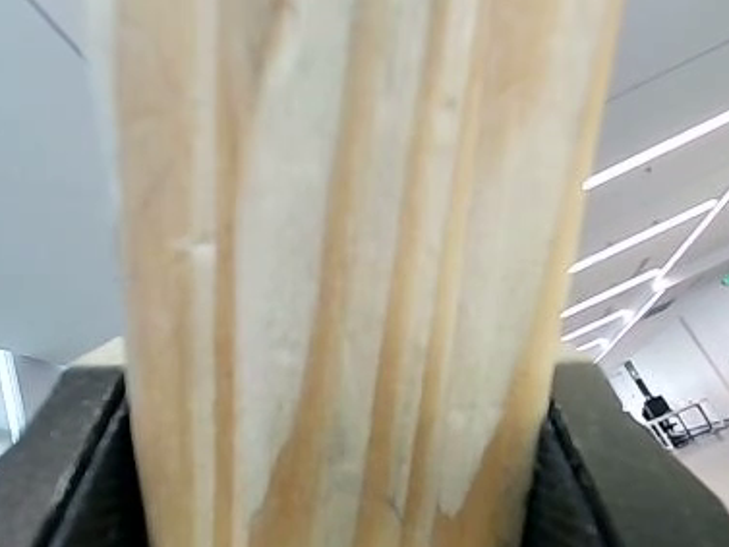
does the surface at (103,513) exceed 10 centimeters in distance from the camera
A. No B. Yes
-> A. No
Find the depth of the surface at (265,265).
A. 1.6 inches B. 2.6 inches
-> B. 2.6 inches
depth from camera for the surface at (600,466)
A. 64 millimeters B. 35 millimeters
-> A. 64 millimeters
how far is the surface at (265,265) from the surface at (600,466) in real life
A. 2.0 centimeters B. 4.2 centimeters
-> B. 4.2 centimeters
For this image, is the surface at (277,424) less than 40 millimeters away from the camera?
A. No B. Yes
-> A. No
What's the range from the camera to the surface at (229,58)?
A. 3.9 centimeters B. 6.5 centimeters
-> B. 6.5 centimeters
